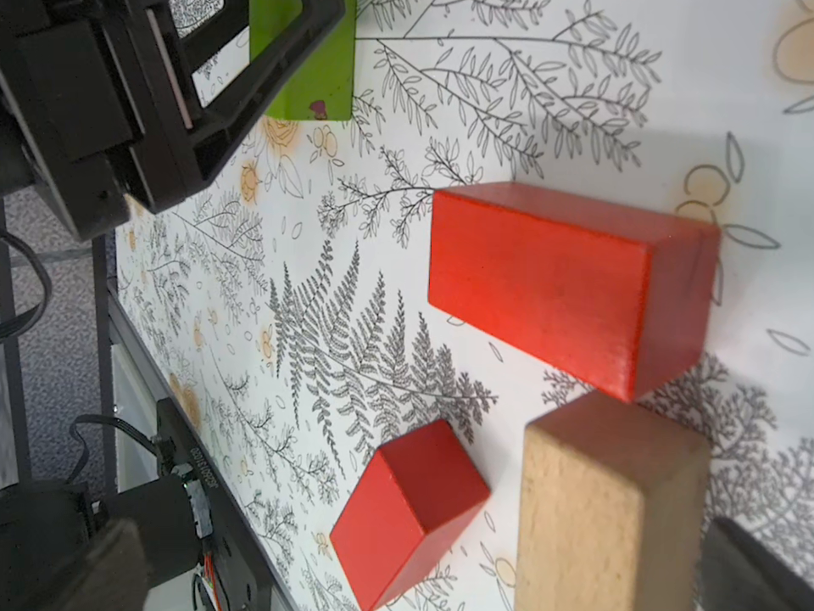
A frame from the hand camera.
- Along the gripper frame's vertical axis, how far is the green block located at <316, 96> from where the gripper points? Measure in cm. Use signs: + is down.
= -3.3
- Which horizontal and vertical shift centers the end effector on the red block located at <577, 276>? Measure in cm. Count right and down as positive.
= [3.2, -2.9]
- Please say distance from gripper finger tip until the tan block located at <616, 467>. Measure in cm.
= 4.4
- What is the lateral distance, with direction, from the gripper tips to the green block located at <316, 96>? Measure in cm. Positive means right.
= -3.7
